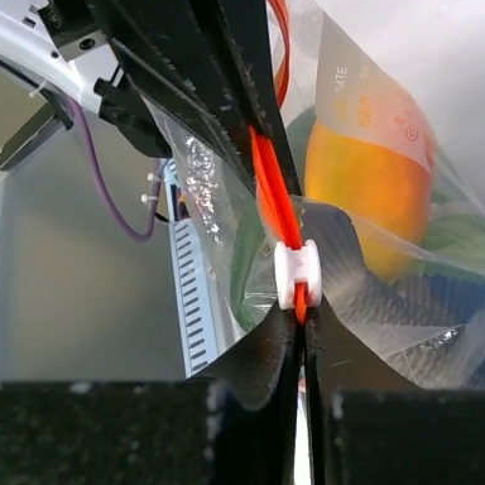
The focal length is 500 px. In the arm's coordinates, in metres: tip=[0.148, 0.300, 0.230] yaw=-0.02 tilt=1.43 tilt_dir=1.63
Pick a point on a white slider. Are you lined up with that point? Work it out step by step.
White slider: pixel (299, 275)
Going straight down, the gripper lands at: (472, 431)
Offset right in the image ≈ 0.011 m (measured parallel to the ground, though from here the point appears left of the landing spot)
Offset up in the image ≈ 0.002 m
Image right, in the arm's axes = (cos(yaw), sin(yaw)) = (cos(-0.02), sin(-0.02)) = (1.000, -0.020)
Image up, in the arm's axes = (-sin(yaw), cos(yaw)) = (0.020, 1.000)
Move = offset right × image right + offset up × image up = 0.011 × (1.000, -0.020) + 0.002 × (0.020, 1.000) = (0.011, 0.002) m
New position = tip + move = (0.148, 0.300) + (0.011, 0.002) = (0.159, 0.302) m
Distance to move = √(0.011² + 0.002²) = 0.011 m
Lined up (within 0.02 m)? 0.011 < 0.02, so yes
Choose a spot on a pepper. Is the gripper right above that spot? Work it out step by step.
Pepper: pixel (366, 181)
Going straight down, the gripper lands at: (472, 431)
Offset right in the image ≈ 0.013 m (measured parallel to the ground, though from here the point appears left of the landing spot)
Offset up in the image ≈ 0.070 m
Image right, in the arm's axes = (cos(yaw), sin(yaw)) = (cos(-0.02), sin(-0.02)) = (1.000, -0.020)
Image up, in the arm's axes = (-sin(yaw), cos(yaw)) = (0.020, 1.000)
Move = offset right × image right + offset up × image up = 0.013 × (1.000, -0.020) + 0.070 × (0.020, 1.000) = (0.014, 0.070) m
New position = tip + move = (0.148, 0.300) + (0.014, 0.070) = (0.162, 0.370) m
Distance to move = √(0.014² + 0.070²) = 0.071 m
Lined up (within 0.02 m)? 0.071 ≥ 0.02, so no
